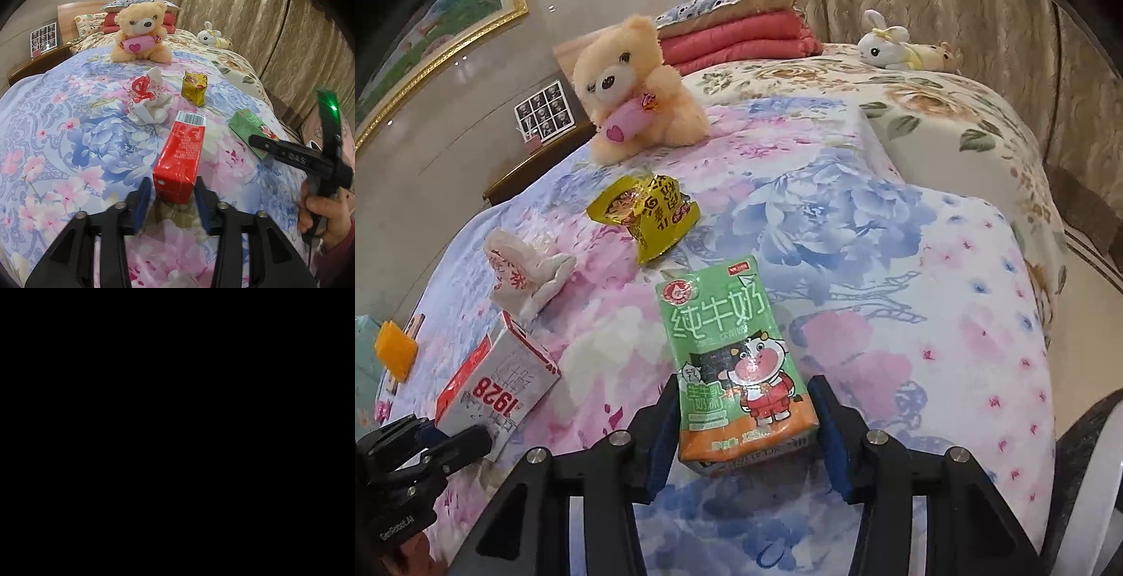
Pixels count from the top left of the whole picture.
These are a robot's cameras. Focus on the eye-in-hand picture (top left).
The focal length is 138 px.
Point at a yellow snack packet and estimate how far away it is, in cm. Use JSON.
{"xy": [195, 88], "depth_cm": 22.1}
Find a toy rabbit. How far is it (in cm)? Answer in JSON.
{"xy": [210, 36], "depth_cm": 70.8}
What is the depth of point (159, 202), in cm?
12.3
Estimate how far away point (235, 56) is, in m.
0.667
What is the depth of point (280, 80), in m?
1.158
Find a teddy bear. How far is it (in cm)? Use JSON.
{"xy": [139, 33], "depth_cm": 25.8}
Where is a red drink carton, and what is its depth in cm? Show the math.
Position in the image: (180, 161)
Endpoints: (160, 153), (199, 161)
Apparent size = sqrt((199 - 160)**2 + (161 - 153)**2) = 40 px
Actual size ~ 3.1 cm
Distance from the camera = focal length * actual size / apparent size = 138 * 3.1 / 40 = 10.7 cm
